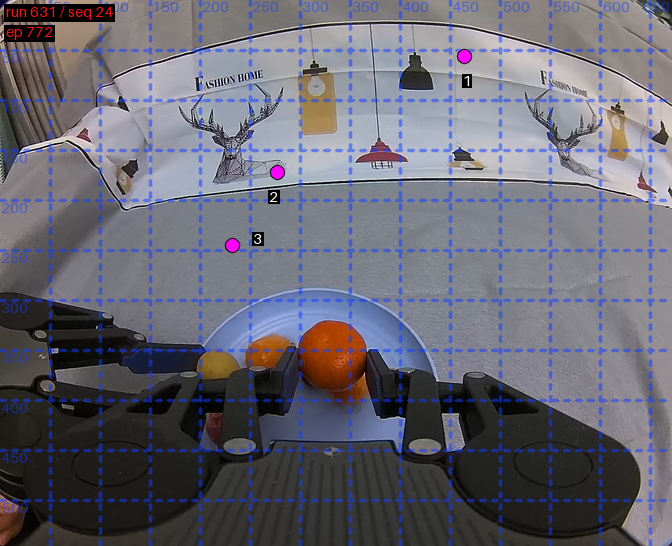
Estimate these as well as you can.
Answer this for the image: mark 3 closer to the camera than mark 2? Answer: yes
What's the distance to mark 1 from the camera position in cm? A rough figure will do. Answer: 38
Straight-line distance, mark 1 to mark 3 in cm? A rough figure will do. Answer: 47
